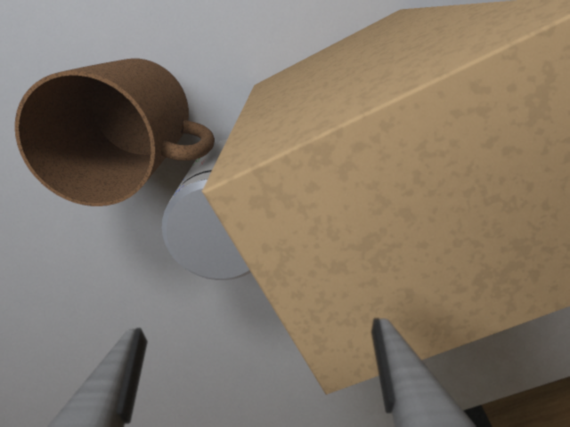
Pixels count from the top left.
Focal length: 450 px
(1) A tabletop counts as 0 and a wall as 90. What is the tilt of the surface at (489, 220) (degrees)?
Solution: 0°
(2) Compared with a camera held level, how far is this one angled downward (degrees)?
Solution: 66°
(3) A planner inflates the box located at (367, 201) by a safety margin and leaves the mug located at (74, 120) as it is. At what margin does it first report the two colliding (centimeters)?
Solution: 3.7 centimeters
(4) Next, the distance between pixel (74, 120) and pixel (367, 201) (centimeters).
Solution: 27.3 centimeters
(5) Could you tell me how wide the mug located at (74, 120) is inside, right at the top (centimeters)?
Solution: 7.7 centimeters
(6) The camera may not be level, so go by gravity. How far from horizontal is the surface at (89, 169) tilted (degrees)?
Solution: 89°
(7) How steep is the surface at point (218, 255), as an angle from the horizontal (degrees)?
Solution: 0°
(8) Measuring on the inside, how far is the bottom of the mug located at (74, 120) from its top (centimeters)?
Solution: 10.3 centimeters
